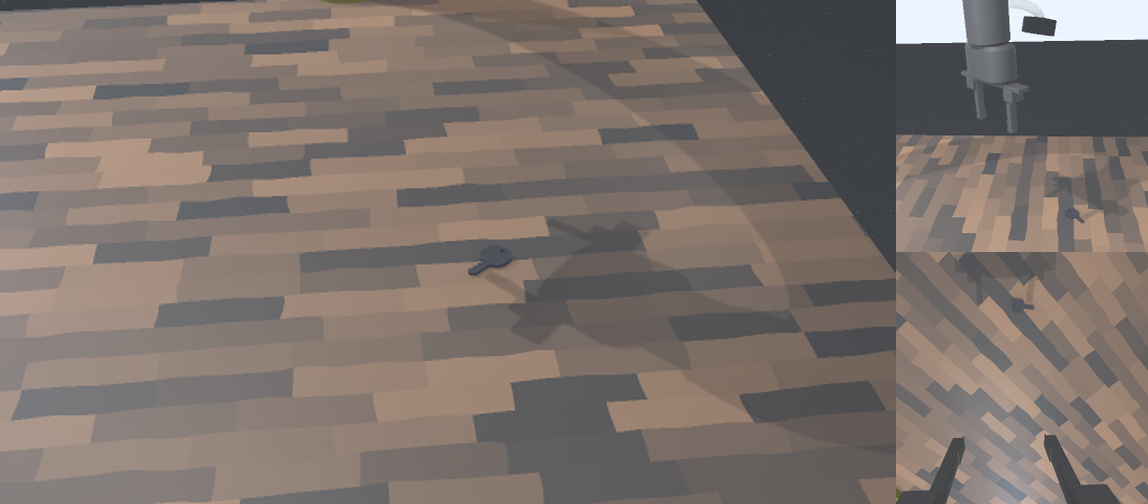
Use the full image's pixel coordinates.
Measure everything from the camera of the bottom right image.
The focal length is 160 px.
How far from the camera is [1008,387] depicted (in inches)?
13.70

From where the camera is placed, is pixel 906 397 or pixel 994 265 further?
pixel 906 397

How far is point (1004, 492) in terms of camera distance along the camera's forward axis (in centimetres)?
43.1

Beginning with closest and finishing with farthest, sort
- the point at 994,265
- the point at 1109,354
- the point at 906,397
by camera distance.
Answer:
the point at 994,265
the point at 906,397
the point at 1109,354

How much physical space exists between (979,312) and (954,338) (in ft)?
0.221

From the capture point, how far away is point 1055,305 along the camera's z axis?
316 millimetres

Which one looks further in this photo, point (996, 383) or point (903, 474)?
point (903, 474)

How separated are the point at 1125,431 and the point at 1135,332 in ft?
0.769

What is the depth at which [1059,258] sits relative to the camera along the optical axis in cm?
29.4

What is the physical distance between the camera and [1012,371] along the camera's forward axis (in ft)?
1.114

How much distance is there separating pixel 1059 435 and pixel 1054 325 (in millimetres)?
253

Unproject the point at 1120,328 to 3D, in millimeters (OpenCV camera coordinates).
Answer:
(194, -98, 348)

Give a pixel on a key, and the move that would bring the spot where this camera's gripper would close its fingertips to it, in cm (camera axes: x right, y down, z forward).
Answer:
[1020, 306], offset (1.0, -18.5, 17.0)

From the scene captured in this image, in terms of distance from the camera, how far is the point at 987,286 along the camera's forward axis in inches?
11.33

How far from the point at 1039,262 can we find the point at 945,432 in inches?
15.44

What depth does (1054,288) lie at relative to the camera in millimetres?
307

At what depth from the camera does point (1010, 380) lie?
34.4 cm

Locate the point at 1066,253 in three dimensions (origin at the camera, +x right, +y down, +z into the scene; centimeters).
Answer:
(7.7, -21.7, 29.4)
